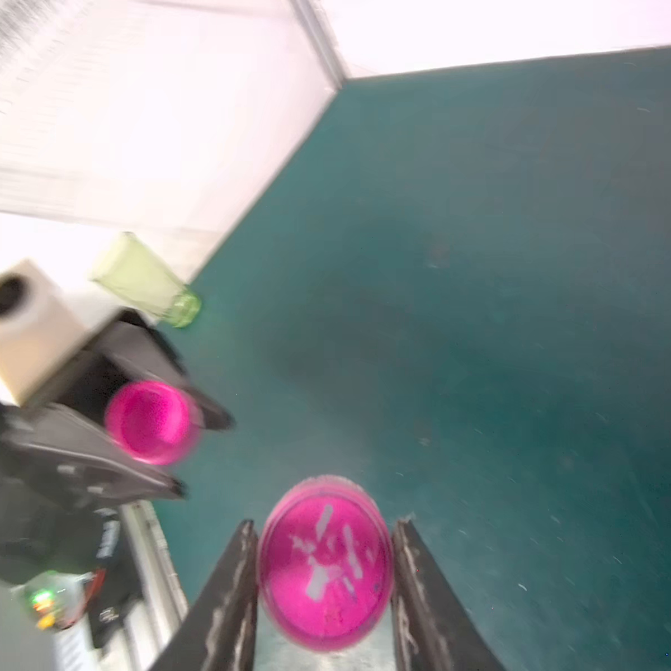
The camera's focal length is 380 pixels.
Width of the pink lid at pixel <151, 415> please.
0.04 m

Say how far the pink lid at pixel <151, 415> is from the pink paint jar at pixel <326, 541>.
0.12 m

